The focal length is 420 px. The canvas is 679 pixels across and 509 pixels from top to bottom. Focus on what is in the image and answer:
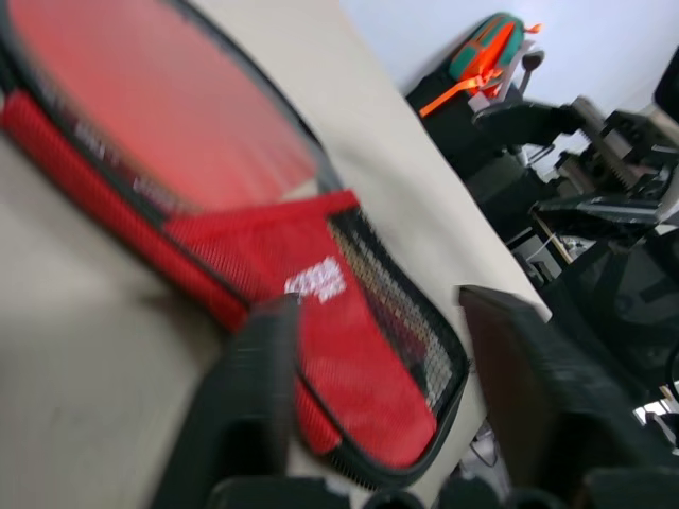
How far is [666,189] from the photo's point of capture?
226 mm

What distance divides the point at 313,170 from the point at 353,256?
7.2 centimetres

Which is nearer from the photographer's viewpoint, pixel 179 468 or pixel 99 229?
pixel 179 468

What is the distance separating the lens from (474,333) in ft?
0.327

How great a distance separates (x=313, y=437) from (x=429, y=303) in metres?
0.126

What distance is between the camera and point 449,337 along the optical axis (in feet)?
0.770

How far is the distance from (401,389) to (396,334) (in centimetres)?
2.9

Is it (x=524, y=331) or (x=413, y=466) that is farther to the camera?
(x=413, y=466)

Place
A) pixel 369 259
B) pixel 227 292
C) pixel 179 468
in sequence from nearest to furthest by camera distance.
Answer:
pixel 179 468, pixel 227 292, pixel 369 259

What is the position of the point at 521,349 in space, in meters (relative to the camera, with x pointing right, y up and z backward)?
(0.033, -0.016, -0.075)

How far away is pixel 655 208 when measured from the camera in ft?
0.719

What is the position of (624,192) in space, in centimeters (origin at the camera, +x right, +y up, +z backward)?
(16.2, 3.9, -23.5)

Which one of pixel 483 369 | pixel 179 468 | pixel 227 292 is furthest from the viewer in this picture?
pixel 227 292

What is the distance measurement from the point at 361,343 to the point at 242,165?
10.0 centimetres

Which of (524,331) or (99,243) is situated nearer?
(524,331)

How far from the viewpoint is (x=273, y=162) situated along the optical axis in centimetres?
22.2

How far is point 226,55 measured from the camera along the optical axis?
246mm

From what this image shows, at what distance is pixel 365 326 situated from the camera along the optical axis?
0.184 metres

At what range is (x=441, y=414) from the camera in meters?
0.191

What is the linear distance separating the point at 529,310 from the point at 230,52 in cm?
24.3

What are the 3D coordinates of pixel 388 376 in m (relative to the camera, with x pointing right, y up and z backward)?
(0.020, -0.050, -0.177)

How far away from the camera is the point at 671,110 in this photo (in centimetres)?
21.8
